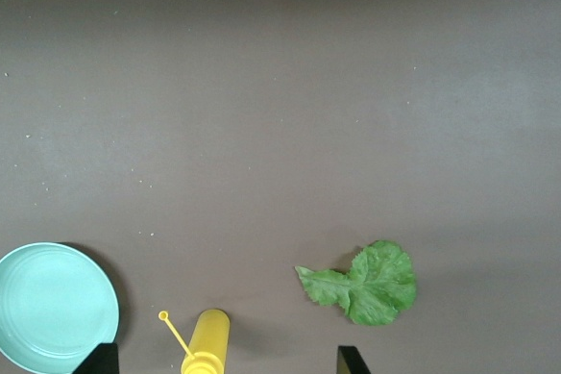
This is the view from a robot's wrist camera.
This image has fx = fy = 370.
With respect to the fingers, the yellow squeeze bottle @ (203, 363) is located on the left.
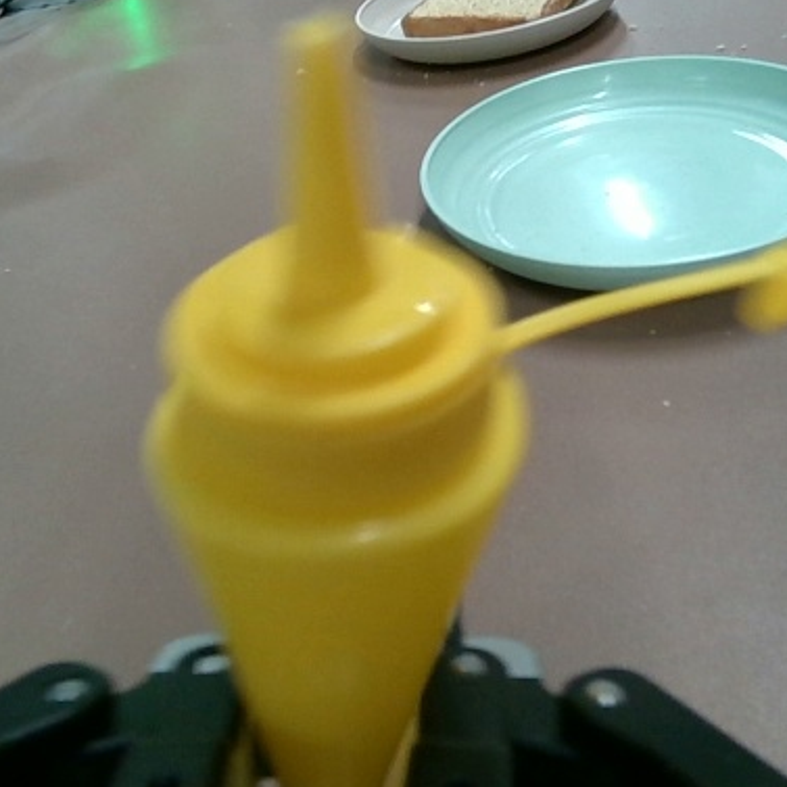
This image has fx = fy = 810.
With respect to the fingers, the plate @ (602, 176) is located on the right.
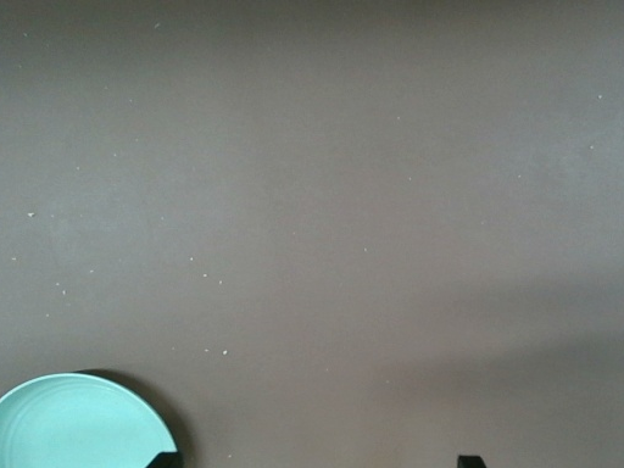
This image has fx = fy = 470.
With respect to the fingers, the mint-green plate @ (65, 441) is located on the left.
